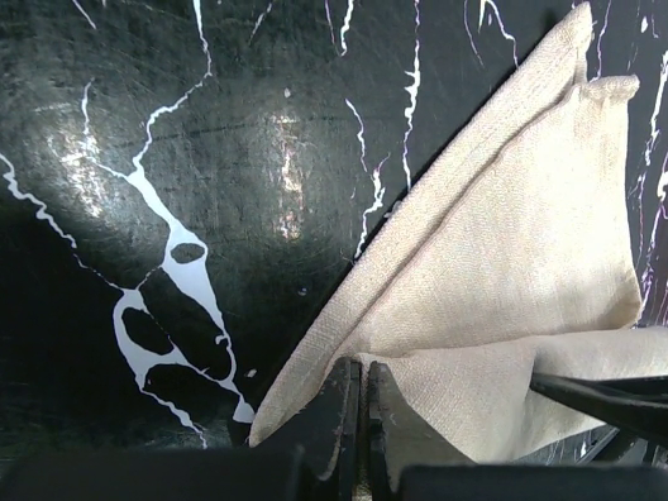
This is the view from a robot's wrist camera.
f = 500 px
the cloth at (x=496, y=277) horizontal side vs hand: Right
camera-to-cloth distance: 7.6 in
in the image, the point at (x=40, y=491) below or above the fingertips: Below
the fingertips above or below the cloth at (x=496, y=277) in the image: Below
